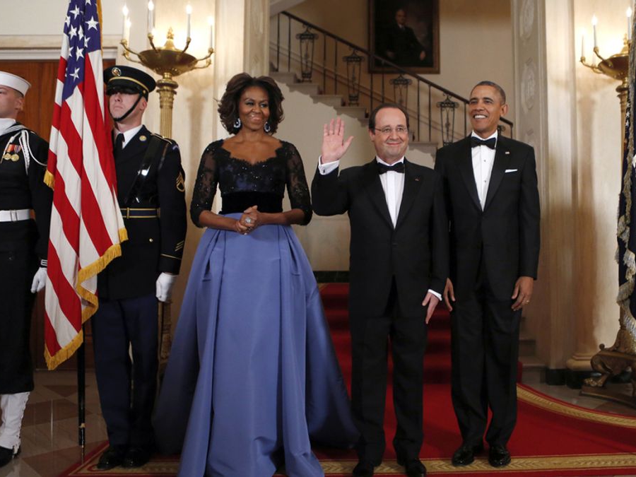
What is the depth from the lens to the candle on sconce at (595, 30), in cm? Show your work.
Edges: (594, 15), (595, 48)
Real size across the view ≈ 24.2 cm
Apparent size = sqrt((595 - 594)^2 + (48 - 15)^2) = 33 px
Focal length ≈ 620 px
Depth = focal length * real size / apparent size = 620 * 24.2 / 33 = 454.7 cm
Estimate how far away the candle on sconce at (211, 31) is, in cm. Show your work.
Edges: (211, 16), (211, 50)
Real size across the view ≈ 24.1 cm
Apparent size = 50 - 16 = 34 px
Depth = focal length * real size / apparent size = 620 * 24.1 / 34 = 439.5 cm
